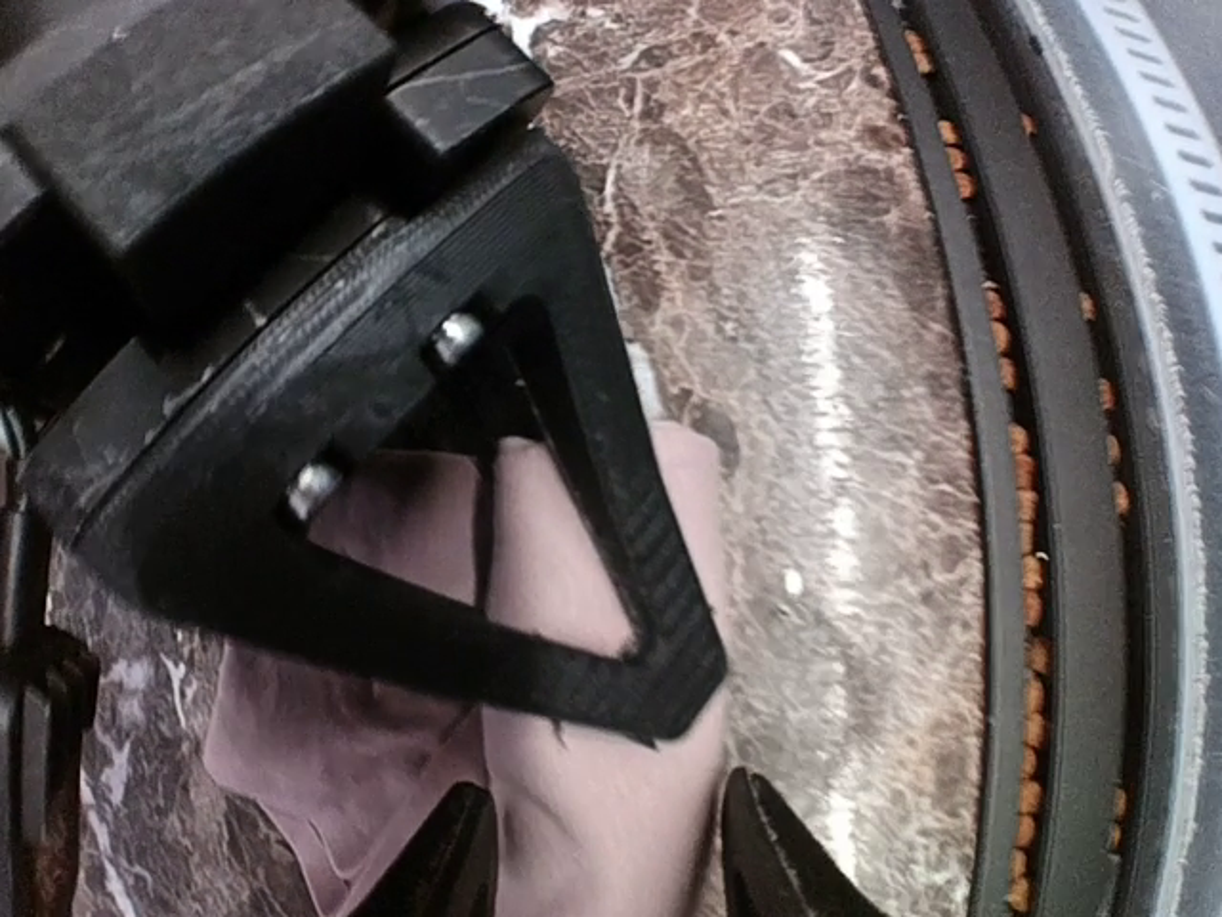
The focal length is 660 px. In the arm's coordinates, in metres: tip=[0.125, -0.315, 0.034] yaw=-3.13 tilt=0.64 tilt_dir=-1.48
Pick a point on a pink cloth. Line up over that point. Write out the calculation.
Pink cloth: at (350, 759)
Going straight down, the gripper lands at: (610, 808)
Error right in the picture ≈ -0.051 m
Error up in the picture ≈ 0.001 m
Picture right, in the arm's axes = (cos(yaw), sin(yaw)) = (cos(-3.13), sin(-3.13)) = (-1.000, -0.012)
Picture up, in the arm's axes = (-sin(yaw), cos(yaw)) = (0.012, -1.000)
Move = error right · picture right + error up · picture up = -0.051 · (-1.000, -0.012) + 0.001 · (0.012, -1.000) = (0.051, 0.000) m
Goal = tip + move = (0.125, -0.315) + (0.051, 0.000) = (0.176, -0.315) m
Distance to move = √(0.051² + 0.000²) = 0.051 m
Lined up before the move (within 0.02 m)? 0.051 ≥ 0.02, so no
